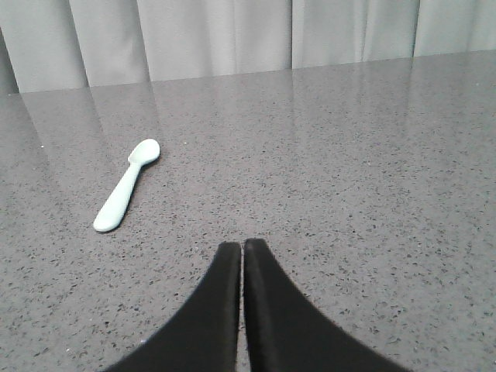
(1) How far should the end effector advance along its axis to be level with the mint-green spoon at (126, 184)? Say it as you would aloud.
Solution: twenty-three centimetres
(2) The mint-green spoon at (126, 184): left or right of the hand?
Solution: left
